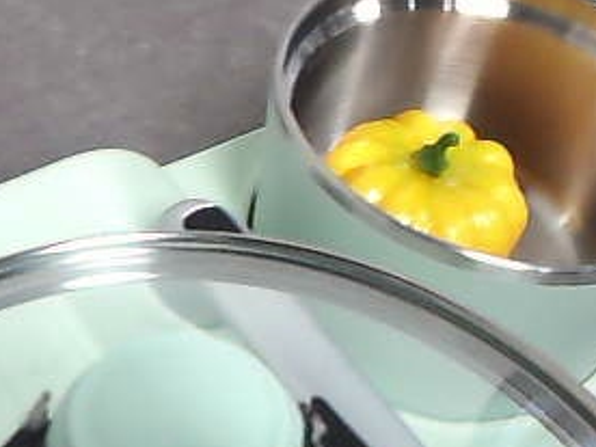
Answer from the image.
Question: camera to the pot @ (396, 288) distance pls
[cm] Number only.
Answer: 17.5

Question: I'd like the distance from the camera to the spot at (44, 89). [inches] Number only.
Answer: 20.8

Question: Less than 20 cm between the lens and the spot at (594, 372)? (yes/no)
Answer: no

